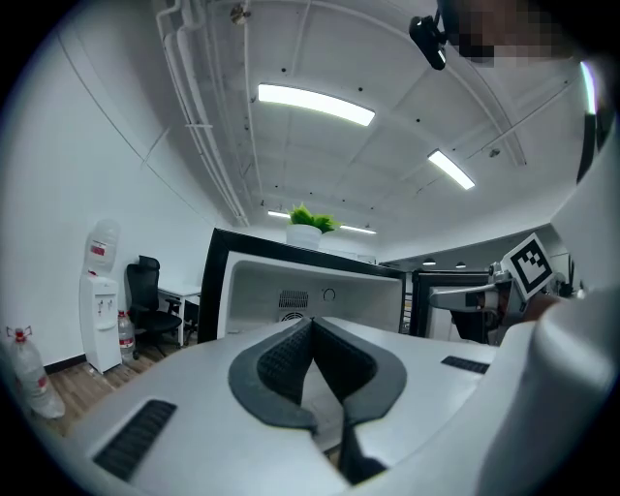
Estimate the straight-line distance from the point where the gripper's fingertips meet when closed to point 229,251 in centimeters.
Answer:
11.7

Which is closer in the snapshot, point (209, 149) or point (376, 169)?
point (209, 149)

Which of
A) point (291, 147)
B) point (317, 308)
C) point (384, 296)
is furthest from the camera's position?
point (291, 147)

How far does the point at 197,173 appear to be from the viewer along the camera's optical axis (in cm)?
209.8

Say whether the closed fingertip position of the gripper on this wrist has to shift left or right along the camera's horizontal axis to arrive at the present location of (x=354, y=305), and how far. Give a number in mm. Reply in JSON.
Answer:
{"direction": "right", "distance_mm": 130}

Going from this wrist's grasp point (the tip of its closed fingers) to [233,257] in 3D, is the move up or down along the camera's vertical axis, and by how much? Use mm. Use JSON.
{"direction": "up", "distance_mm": 42}

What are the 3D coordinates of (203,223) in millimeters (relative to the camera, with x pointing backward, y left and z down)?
(-2685, 2264, -505)

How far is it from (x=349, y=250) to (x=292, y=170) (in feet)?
11.585

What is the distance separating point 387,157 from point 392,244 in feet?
10.507

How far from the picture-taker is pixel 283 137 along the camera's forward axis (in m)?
2.388

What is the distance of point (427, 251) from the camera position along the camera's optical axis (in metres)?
3.475

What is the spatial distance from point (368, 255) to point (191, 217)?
5760 millimetres

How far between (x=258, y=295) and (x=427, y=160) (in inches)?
145.96

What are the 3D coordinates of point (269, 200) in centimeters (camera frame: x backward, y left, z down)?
(-450.8, 131.6, -152.3)

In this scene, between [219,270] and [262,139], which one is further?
[262,139]

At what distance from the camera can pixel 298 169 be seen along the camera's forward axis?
3251mm

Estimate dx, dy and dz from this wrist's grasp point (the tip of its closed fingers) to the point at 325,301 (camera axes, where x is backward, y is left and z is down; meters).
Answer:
(-0.340, -0.042, 0.123)

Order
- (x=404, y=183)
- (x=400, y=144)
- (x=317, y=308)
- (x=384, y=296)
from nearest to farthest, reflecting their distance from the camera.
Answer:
(x=384, y=296) < (x=317, y=308) < (x=400, y=144) < (x=404, y=183)

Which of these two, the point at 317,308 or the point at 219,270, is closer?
the point at 219,270

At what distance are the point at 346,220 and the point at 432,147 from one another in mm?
3531

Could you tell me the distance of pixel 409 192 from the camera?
336.7cm

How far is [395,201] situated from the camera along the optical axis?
3.875m

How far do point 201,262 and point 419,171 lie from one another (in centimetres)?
526.0

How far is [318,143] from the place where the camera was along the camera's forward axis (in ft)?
8.199

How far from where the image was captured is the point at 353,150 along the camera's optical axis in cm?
255.6

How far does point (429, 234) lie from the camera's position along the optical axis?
3.468 m

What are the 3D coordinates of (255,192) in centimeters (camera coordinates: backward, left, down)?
(-424.0, 172.2, -171.1)
